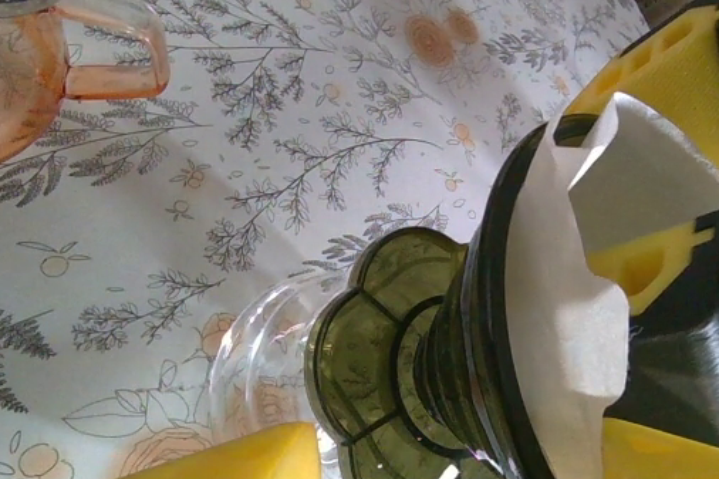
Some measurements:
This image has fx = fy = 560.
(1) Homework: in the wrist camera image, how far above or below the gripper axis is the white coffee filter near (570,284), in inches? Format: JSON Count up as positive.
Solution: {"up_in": 1.1}
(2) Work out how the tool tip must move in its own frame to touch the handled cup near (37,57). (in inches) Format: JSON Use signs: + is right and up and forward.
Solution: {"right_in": -5.5, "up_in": 1.9, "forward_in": 4.9}
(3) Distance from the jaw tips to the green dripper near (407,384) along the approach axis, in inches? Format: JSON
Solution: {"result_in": 2.3}
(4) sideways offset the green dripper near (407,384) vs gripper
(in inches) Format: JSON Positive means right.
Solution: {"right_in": -0.5}
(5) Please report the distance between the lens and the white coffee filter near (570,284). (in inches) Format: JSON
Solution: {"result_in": 3.4}
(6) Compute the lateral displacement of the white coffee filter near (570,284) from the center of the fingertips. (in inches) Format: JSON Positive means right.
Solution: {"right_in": 0.7}
